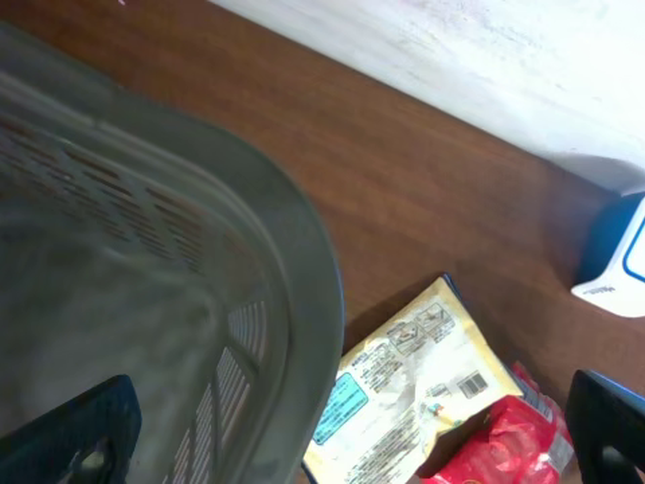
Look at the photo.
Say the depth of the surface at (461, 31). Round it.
37 cm.
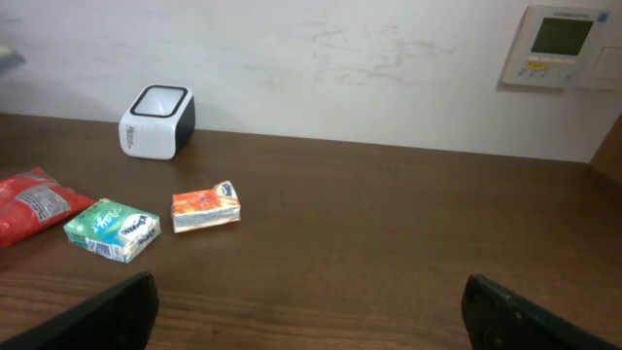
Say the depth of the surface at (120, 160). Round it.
50 cm.
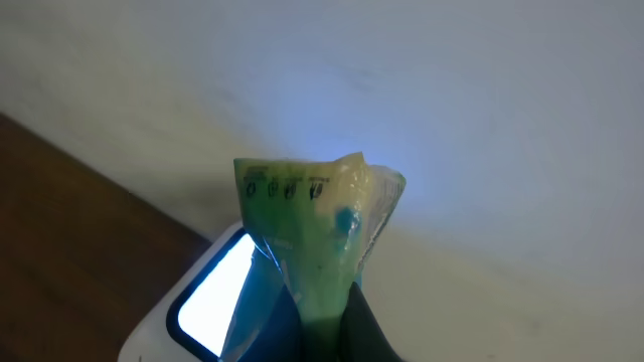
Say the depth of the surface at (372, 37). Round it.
19 cm.
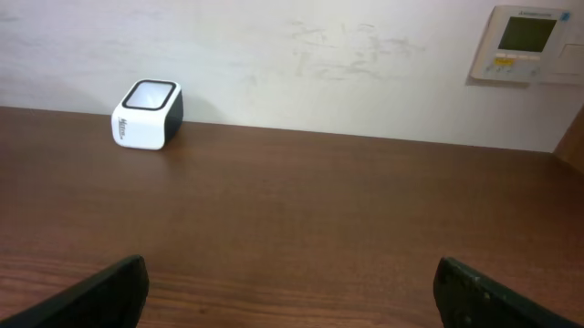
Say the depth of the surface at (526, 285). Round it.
31 cm.
